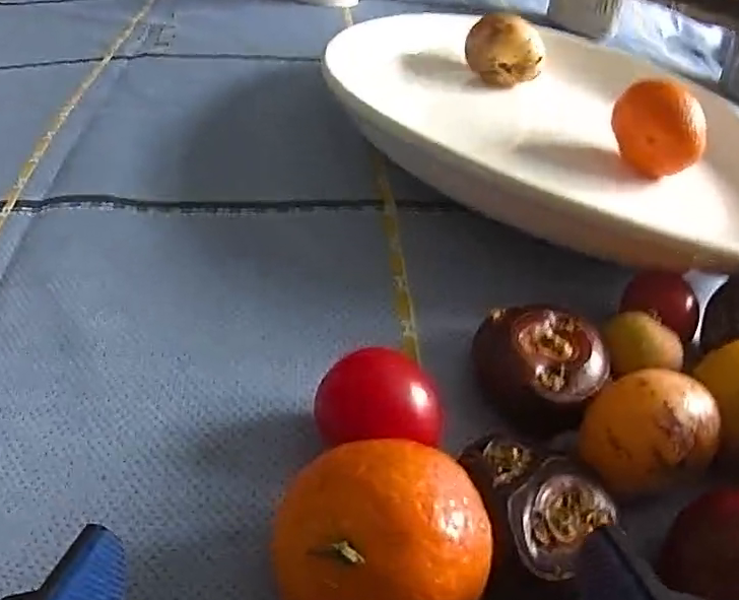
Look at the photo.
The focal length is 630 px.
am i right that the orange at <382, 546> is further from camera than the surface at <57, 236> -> No
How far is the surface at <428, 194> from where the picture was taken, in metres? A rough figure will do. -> Its depth is about 0.26 metres.
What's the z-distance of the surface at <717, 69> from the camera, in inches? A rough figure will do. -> Approximately 21 inches.
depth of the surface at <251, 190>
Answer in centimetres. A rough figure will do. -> I'd say 25 centimetres.
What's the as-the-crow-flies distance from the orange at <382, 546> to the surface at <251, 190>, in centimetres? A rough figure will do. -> The distance is about 18 centimetres.
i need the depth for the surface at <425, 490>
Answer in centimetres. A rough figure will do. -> Roughly 11 centimetres.
